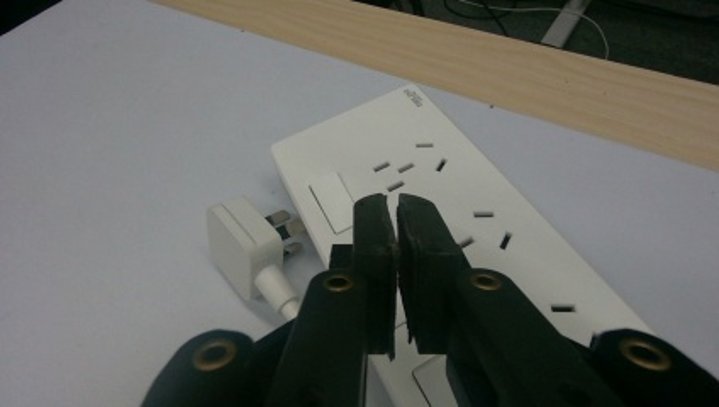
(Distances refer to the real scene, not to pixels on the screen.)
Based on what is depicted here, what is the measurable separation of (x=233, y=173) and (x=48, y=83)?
19.0cm

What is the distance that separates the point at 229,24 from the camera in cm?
32.4

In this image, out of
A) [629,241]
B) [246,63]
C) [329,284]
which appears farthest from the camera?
[246,63]

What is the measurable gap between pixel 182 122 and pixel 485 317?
0.231 meters

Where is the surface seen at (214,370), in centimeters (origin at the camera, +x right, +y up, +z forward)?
(-2.1, -2.5, 5.4)

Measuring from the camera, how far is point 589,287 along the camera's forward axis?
0.129 meters

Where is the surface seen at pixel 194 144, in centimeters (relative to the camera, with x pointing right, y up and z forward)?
(-10.0, 3.5, 22.4)

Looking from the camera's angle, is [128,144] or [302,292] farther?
[128,144]

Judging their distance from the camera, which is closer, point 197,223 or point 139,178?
point 197,223

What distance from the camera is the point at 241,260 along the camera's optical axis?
0.146 meters

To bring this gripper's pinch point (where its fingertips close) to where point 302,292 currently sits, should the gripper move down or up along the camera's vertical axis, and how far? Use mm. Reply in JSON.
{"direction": "down", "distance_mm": 34}

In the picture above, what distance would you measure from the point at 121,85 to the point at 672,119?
1.203ft

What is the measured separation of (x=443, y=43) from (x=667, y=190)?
18.0 cm

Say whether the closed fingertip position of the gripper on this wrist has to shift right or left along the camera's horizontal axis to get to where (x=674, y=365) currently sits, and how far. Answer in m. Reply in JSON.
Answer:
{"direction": "right", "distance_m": 0.038}

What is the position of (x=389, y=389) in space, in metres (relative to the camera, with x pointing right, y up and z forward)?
(0.010, -0.060, 0.118)

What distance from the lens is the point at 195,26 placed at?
296 millimetres

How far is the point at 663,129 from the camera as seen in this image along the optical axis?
0.220 metres

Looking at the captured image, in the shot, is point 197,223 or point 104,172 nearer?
point 197,223

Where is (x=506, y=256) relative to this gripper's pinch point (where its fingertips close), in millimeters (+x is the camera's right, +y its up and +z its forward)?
(46, -14, 26)

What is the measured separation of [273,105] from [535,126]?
15.6 centimetres

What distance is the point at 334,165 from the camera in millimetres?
171

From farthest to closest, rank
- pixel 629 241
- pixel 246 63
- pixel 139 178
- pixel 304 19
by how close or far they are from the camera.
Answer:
pixel 304 19 > pixel 246 63 > pixel 139 178 > pixel 629 241

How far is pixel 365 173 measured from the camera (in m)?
0.166

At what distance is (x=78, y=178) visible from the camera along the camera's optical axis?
8.59 inches

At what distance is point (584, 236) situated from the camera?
0.165 m

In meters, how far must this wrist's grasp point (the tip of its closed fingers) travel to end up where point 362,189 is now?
0.051
